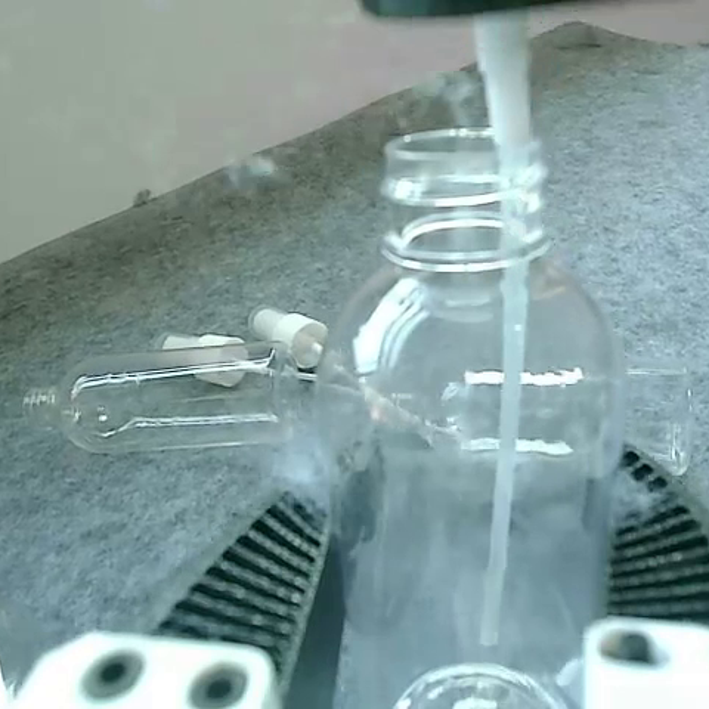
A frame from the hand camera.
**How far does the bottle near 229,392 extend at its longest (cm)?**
13.4 cm

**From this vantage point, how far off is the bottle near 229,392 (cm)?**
30.2 cm

